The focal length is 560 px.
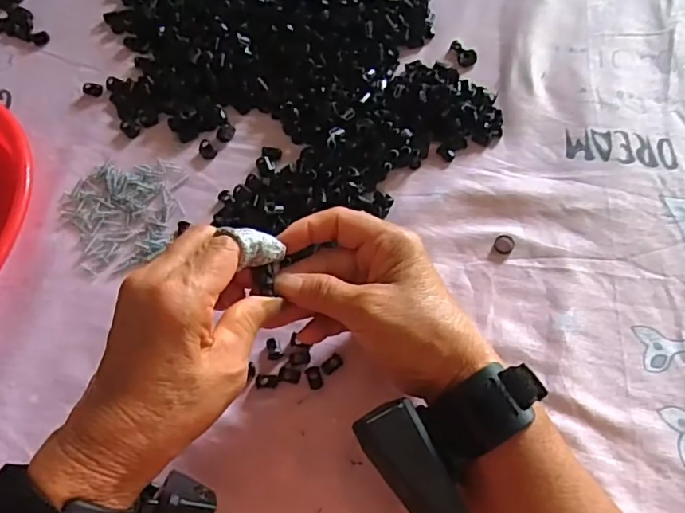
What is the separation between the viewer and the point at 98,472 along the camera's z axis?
0.248 m

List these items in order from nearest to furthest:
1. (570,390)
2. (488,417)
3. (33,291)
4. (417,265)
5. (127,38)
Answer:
(488,417) < (417,265) < (570,390) < (33,291) < (127,38)

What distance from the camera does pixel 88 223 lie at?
1.385ft

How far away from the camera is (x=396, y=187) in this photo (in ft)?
1.380

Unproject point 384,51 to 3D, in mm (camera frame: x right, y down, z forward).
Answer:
(35, -171, 465)

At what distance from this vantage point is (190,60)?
0.471 meters

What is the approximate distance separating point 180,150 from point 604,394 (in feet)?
1.167

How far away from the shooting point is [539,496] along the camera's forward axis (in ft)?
0.893

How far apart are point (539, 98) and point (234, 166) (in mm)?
250

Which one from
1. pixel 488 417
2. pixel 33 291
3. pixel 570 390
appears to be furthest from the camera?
pixel 33 291

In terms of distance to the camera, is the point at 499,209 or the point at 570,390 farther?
the point at 499,209

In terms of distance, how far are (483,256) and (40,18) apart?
46.6 cm

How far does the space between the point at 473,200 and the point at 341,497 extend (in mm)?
222

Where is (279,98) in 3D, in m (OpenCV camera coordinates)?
(-0.051, -0.130, 0.457)

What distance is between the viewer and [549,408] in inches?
13.66

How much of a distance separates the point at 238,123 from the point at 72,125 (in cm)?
14.2

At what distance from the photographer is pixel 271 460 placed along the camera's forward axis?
0.340 m

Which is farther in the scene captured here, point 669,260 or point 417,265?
point 669,260

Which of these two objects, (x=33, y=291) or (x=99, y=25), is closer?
(x=33, y=291)

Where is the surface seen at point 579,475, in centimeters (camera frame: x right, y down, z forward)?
(11.8, 10.9, 27.7)

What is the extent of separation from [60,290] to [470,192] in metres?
0.304

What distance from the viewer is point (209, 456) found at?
0.340 m

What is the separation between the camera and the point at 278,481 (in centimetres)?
33.4
